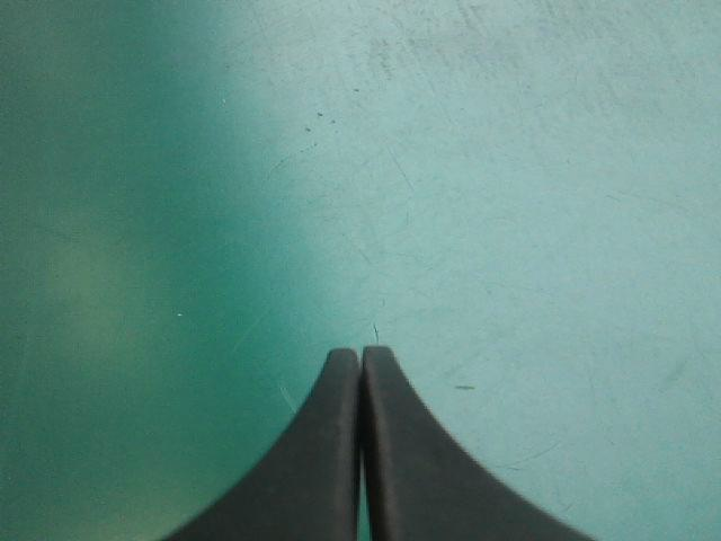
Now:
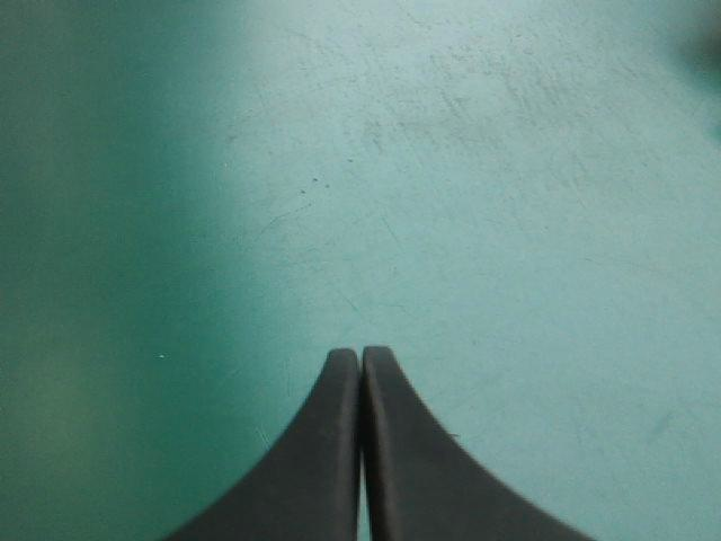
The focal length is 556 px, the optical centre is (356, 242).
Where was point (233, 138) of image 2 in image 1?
[229, 66]
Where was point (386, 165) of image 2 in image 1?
[396, 93]
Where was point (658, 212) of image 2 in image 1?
[689, 139]
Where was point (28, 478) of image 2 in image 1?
[64, 439]
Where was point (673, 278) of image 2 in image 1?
[699, 215]
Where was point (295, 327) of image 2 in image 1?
[308, 281]
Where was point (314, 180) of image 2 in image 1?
[319, 115]
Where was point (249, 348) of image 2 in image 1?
[264, 305]
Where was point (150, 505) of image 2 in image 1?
[182, 461]
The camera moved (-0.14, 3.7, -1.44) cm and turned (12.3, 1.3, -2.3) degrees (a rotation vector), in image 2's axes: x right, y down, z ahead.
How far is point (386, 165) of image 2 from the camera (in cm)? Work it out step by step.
In image 1: (396, 93)
Lens distortion: small
Corrected for the turn = (396, 93) rotated by (-12.3, -1.3, 2.3) degrees = (386, 217)
Parallax in y = 217 - 165 = 52 px
Pixels from centre = 217 - 242 = -25 px
Depth = (focal length * move down - pixels from centre * move ahead) / parallax = (556 * 3.7 - (-25) * (-1.44)) / 52 = (2057.2 - 36) / 52 = 2021.2 / 52 = 38.9 cm
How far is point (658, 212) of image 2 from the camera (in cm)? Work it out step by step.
In image 1: (689, 139)
Lens distortion: small
Corrected for the turn = (689, 139) rotated by (-12.3, -1.3, 2.3) degrees = (669, 273)
Parallax in y = 273 - 212 = 61 px
Pixels from centre = 273 - 242 = 31 px
Depth = (focal length * move down - pixels from centre * move ahead) / parallax = (556 * 3.7 - 31 * (-1.44)) / 61 = (2057.2 - (-44.64)) / 61 = 2101.84 / 61 = 34.5 cm
